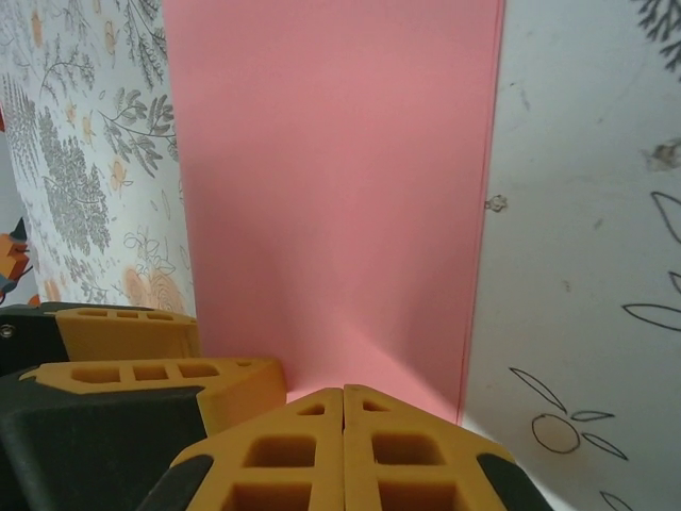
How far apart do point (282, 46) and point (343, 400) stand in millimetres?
88

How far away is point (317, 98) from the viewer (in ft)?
0.339

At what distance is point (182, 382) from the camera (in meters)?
0.100

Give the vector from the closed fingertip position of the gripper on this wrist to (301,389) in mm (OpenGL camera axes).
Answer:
(-13, -8, -37)

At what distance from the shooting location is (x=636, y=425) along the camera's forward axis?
6.9cm

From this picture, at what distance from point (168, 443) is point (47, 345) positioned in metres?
0.080

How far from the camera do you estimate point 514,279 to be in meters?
0.079

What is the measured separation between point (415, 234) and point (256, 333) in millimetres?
69

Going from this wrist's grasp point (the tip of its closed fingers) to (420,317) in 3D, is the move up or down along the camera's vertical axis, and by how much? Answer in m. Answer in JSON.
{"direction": "up", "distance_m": 0.020}

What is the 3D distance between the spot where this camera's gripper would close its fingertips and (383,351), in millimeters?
19

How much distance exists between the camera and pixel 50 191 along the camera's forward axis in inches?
13.24

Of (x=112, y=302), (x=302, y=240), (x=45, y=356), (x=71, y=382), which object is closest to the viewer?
(x=71, y=382)

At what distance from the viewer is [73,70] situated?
0.769 feet

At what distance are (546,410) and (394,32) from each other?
0.081 metres

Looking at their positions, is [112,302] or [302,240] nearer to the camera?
[302,240]

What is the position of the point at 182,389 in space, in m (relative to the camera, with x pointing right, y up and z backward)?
(-0.037, -0.031, -0.096)

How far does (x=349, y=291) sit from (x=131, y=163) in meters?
0.148

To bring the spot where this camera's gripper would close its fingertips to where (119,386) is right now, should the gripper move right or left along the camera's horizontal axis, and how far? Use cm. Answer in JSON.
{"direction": "left", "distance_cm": 5.0}

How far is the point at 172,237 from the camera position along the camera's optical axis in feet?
0.608

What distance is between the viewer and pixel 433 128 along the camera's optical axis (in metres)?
0.084

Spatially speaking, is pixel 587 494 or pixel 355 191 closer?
pixel 587 494

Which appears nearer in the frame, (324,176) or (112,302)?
(324,176)

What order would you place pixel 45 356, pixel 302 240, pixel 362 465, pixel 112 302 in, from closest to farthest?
pixel 362 465 < pixel 302 240 < pixel 45 356 < pixel 112 302

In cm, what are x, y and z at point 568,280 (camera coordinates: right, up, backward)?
(3.9, -0.4, -7.2)

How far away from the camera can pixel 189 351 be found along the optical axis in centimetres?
16.4

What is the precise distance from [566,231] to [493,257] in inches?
0.56

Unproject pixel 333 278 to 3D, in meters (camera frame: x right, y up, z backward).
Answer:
(-0.002, -0.006, -0.113)
